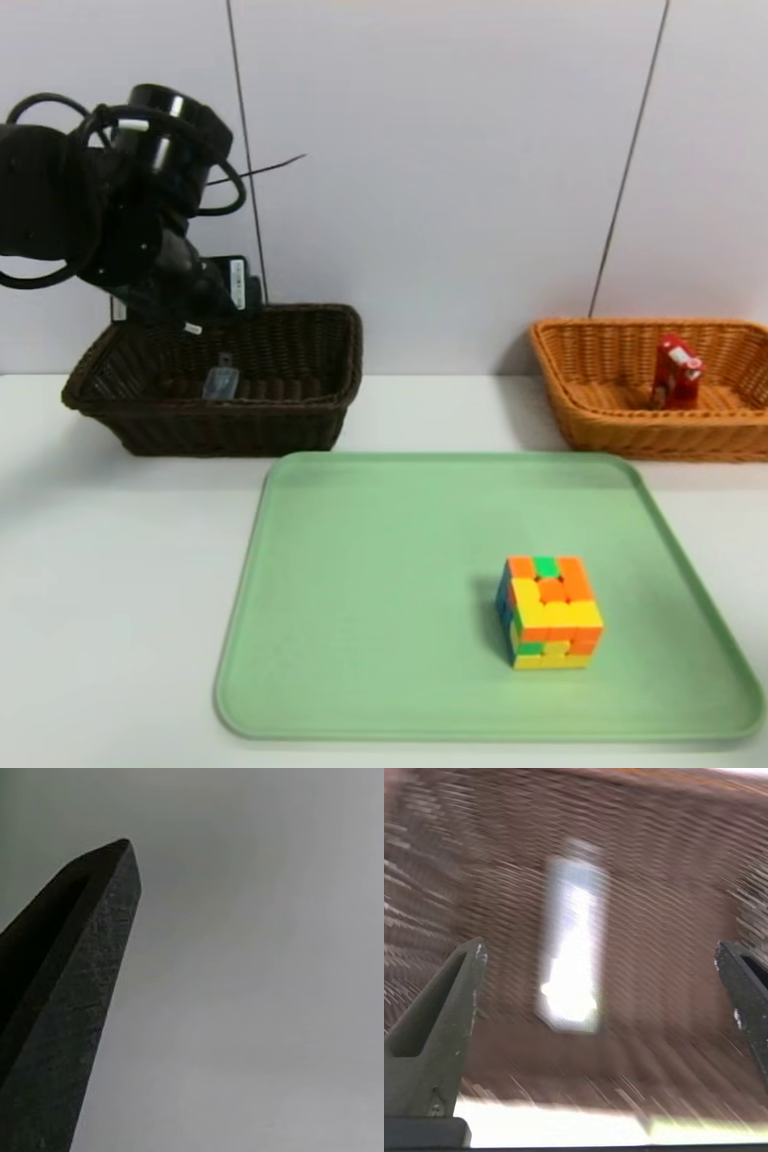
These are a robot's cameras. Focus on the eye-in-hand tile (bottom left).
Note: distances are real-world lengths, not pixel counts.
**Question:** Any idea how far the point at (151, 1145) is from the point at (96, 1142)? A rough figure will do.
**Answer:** 2cm.

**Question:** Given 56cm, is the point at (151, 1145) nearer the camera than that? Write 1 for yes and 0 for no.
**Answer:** 1

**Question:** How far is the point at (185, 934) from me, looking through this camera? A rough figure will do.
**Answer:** 31cm.

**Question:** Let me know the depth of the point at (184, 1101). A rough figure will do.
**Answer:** 30cm.

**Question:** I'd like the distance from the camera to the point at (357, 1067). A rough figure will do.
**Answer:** 30cm.

